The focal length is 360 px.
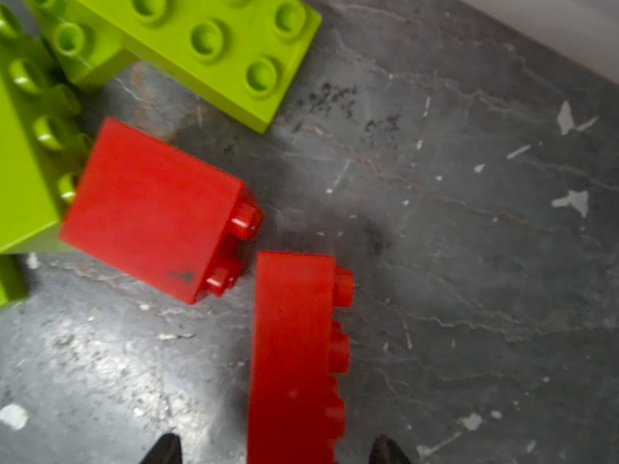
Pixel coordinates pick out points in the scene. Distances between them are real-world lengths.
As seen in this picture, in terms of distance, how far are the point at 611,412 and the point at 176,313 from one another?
0.465 feet

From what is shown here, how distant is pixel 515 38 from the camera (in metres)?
0.123

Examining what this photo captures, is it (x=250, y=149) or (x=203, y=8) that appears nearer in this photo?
(x=203, y=8)

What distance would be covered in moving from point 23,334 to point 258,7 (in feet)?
0.406

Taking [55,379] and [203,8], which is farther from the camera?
[55,379]

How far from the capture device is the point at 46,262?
11.6 centimetres

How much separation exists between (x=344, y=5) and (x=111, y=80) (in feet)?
0.265

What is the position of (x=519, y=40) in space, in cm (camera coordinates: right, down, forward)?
(6.6, -5.7, 12.3)

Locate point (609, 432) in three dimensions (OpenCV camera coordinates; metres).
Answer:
(0.094, 0.059, 0.120)

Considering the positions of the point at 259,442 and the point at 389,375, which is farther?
the point at 389,375

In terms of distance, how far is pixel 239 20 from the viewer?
9.6cm

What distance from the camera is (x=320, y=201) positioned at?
0.392 ft

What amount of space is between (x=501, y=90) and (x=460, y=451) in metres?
0.109

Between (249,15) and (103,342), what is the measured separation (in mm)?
105

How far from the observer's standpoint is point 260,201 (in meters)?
0.119

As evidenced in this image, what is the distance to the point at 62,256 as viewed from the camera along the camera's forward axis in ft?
0.382

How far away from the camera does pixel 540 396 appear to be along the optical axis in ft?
0.393

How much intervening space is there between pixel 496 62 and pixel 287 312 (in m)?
0.100

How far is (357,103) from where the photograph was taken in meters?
0.121

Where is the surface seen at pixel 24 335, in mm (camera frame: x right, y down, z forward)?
(-98, 33, 115)

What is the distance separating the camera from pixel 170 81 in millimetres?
119
